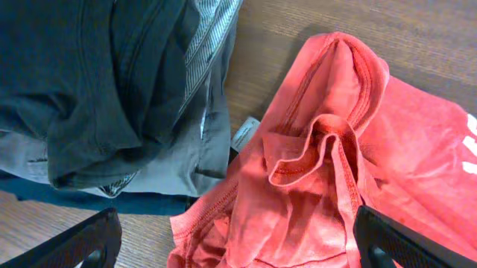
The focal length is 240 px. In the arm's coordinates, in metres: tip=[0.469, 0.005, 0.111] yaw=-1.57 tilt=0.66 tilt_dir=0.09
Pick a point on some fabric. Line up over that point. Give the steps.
Fabric: at (356, 144)
Spot straight below the gripper: (244, 204)
Gap right in the image ≈ 0.076 m
Gap up in the image ≈ 0.041 m
Image right, in the arm's axes = (cos(yaw), sin(yaw)) = (cos(-1.57), sin(-1.57)) = (0.001, -1.000)
Image up, in the arm's axes = (-sin(yaw), cos(yaw)) = (1.000, 0.001)
Move = gap right · image right + gap up · image up = 0.076 · (0.001, -1.000) + 0.041 · (1.000, 0.001) = (0.041, -0.076) m
Goal = tip + move = (0.469, 0.005) + (0.041, -0.076) = (0.510, -0.071) m
Distance to move = √(0.041² + (-0.076)²) = 0.086 m
Lined up to begin with (within 0.02 m)? 0.086 ≥ 0.02, so no
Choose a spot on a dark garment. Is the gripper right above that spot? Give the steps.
Dark garment: at (92, 94)
Spot straight below the gripper: (244, 204)
Gap right in the image ≈ -0.099 m
Gap up in the image ≈ 0.069 m
Image right, in the arm's axes = (cos(yaw), sin(yaw)) = (cos(-1.57), sin(-1.57)) = (0.001, -1.000)
Image up, in the arm's axes = (-sin(yaw), cos(yaw)) = (1.000, 0.001)
Move = gap right · image right + gap up · image up = -0.099 · (0.001, -1.000) + 0.069 · (1.000, 0.001) = (0.069, 0.099) m
Goal = tip + move = (0.469, 0.005) + (0.069, 0.099) = (0.538, 0.104) m
Distance to move = √(0.069² + 0.099²) = 0.121 m
Lined up (within 0.02 m)? 0.121 ≥ 0.02, so no
